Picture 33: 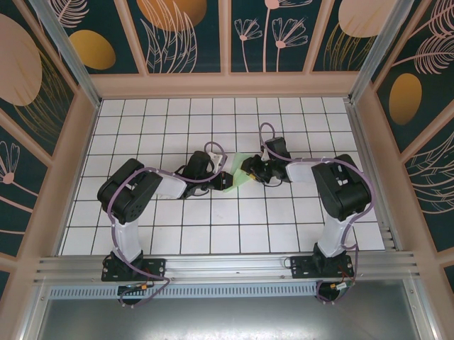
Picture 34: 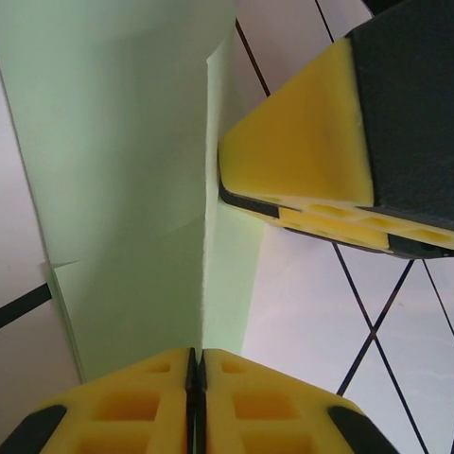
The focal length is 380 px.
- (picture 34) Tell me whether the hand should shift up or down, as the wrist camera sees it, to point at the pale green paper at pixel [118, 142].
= up
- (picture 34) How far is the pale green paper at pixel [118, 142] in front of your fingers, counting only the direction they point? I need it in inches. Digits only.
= 1.9
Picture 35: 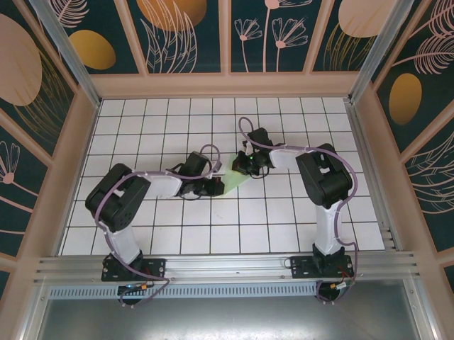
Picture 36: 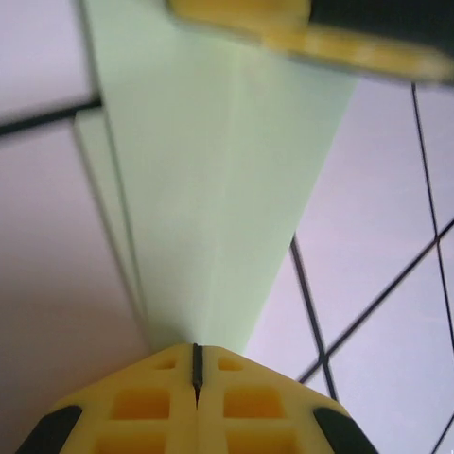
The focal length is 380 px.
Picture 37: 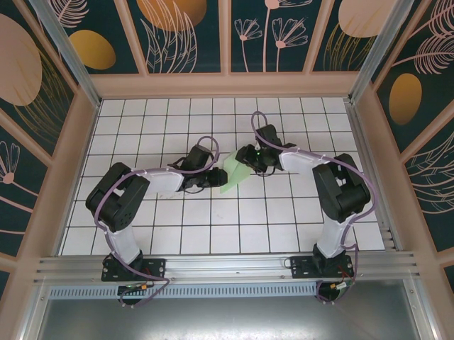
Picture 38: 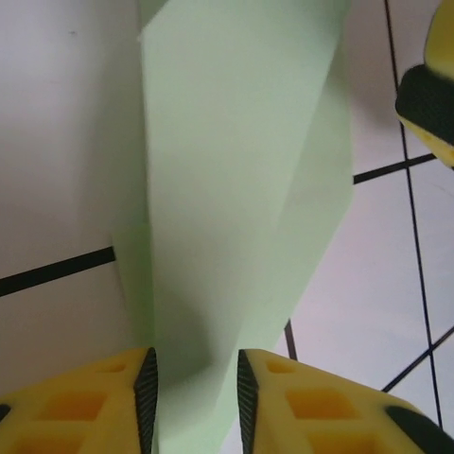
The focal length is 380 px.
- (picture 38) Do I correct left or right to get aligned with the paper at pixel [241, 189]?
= right
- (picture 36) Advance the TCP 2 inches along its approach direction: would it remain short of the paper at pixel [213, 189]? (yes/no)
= no
